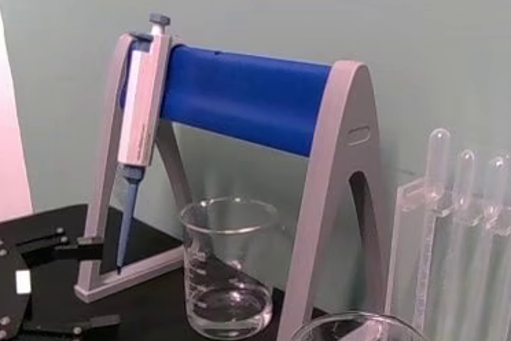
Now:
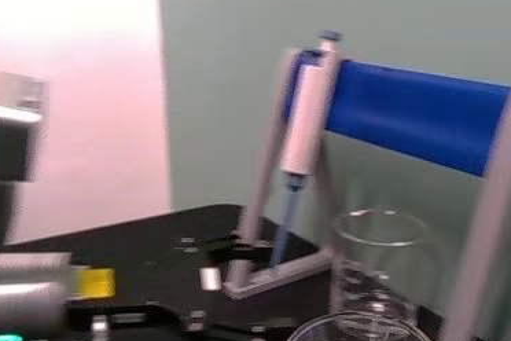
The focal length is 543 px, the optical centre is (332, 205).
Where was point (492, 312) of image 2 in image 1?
[346, 291]
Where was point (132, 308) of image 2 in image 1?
out of view
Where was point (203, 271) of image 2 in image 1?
[19, 274]
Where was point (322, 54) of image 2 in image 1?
[151, 39]
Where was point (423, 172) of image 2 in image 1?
[273, 157]
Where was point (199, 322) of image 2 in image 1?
[3, 329]
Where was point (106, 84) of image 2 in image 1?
out of view
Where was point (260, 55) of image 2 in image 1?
[106, 44]
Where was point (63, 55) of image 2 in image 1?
out of view
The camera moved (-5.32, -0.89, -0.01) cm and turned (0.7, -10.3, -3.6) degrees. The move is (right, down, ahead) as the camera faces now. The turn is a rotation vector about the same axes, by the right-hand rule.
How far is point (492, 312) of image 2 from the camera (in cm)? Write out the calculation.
Same point in image 1: (346, 291)
Lens distortion: small
Corrected for the turn = (346, 291) rotated by (-0.7, 10.3, 3.6) degrees = (439, 303)
Parallax in x = 439 − 492 = -53 px
Pixels from centre = 439 − 332 = 107 px
Depth = (focal length × move right − pixels from centre × move ahead) ÷ parallax = (543 × (-5.32) − 107 × (-0.01)) ÷ (-53) = (-2888.76 − (-1.07)) ÷ (-53) = -2887.69 ÷ (-53) = 54.5 cm
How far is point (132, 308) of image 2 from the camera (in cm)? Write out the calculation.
Same point in image 1: out of view, so can't triangulate
Depth ≈ 35.5 cm
